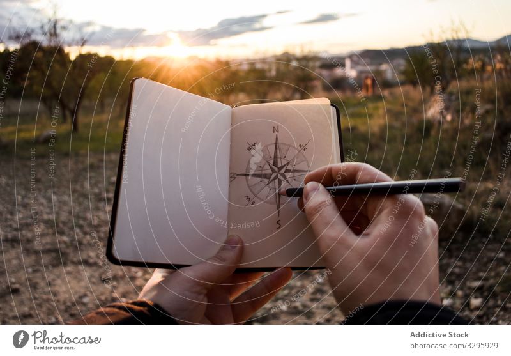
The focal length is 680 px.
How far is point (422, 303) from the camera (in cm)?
44.6
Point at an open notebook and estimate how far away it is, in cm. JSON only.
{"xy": [216, 178], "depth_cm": 55.0}
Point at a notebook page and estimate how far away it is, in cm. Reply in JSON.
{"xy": [172, 177], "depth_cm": 53.2}
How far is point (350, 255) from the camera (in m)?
0.469
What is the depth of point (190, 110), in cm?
53.9
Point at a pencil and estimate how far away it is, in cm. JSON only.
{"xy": [388, 188], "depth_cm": 47.8}
